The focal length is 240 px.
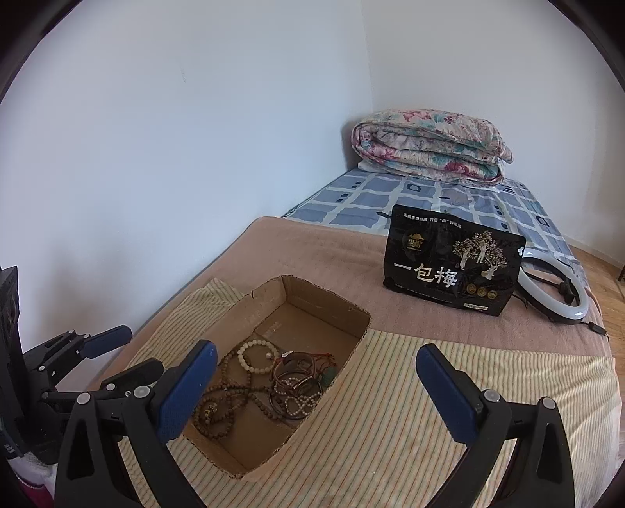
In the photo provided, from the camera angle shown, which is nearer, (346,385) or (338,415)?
(338,415)

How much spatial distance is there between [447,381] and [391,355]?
0.253m

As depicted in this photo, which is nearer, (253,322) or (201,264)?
(253,322)

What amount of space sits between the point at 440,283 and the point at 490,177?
82.5 centimetres

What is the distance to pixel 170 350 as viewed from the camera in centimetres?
34.0

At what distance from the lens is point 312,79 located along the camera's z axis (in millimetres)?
673

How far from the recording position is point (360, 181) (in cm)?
95.5

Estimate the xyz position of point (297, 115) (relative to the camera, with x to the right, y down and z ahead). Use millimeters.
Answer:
(-55, -518, 675)

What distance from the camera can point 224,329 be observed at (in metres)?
0.318

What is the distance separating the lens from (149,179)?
350 mm

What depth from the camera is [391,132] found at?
2.892ft

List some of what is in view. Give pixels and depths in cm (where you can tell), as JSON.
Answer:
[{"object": "folded floral quilt", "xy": [429, 145], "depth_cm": 84.4}, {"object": "black snack bag", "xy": [449, 261], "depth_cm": 34.2}, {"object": "long brown bead strand", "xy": [227, 397]}, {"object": "open cardboard box", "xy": [332, 309], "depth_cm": 34.5}, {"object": "white ring light", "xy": [554, 288]}, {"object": "cream bead bracelet", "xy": [255, 356]}]

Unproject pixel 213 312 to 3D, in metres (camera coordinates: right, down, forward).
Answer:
(-0.181, 0.073, 0.402)

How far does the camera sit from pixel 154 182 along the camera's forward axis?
36.4 centimetres

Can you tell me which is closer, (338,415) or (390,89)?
(338,415)

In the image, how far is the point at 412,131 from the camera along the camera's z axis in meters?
0.831

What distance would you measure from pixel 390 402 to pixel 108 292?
497 mm

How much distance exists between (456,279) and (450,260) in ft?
0.108
